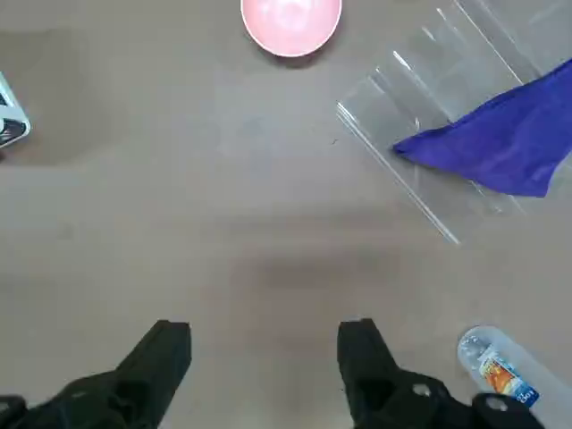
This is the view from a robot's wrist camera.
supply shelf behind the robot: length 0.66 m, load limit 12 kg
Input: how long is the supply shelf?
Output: The supply shelf is 0.66 m long.
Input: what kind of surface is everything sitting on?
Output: It's a plain, smooth greyish-beige surface.
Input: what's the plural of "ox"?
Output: oxen
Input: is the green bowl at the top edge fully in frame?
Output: no green bowl, it's pink, and it's cut off
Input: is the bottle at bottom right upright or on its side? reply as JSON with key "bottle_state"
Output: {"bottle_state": "on its side"}
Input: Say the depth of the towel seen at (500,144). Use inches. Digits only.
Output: 16.6
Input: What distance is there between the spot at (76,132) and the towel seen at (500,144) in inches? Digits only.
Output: 24.2
